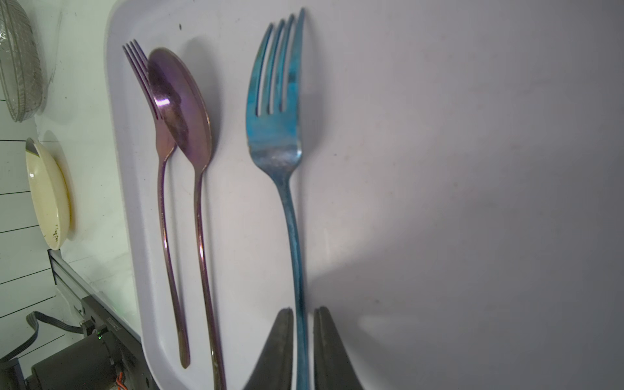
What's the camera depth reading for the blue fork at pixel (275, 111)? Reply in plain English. That's 7.8 centimetres.
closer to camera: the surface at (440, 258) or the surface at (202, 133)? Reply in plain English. The nearer one is the surface at (440, 258).
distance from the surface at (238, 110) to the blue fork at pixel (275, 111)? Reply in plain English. Around 4.1 centimetres, point to point.
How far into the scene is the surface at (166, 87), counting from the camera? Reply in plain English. It's roughly 10.7 centimetres from the lens.
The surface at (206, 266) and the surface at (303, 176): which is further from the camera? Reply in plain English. The surface at (206, 266), I'd say.
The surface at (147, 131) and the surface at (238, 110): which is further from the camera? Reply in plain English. I think the surface at (147, 131).
